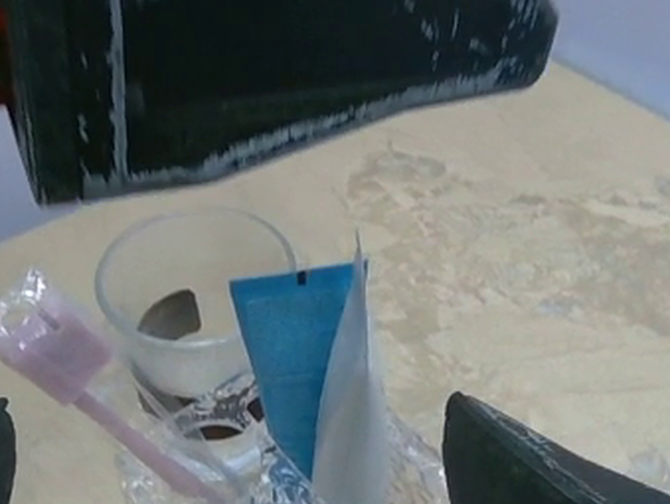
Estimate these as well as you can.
the spot at (629, 352) further than 1000 mm from cam
=> No
How far from the camera would you say the spot at (97, 467) is?
=> 373 mm
Can you tell if the spot at (105, 97) is more than 34 mm away from the camera?
=> Yes
How far from the camera would you say the spot at (621, 190) is?
=> 541 mm
Is the spot at (242, 275) at less than 600 mm from the camera?
=> Yes
The spot at (623, 342) is how far from the camera?
=> 442 mm
